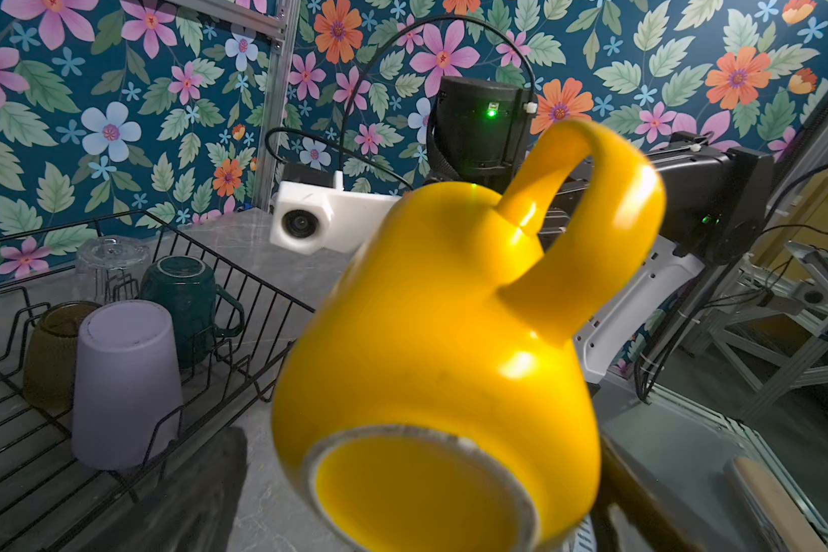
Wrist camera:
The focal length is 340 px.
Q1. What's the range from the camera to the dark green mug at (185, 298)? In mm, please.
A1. 379 millimetres

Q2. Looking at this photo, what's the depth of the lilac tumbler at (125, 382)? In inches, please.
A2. 11 inches

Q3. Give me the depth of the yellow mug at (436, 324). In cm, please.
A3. 6 centimetres

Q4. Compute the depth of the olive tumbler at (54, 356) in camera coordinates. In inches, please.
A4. 12 inches

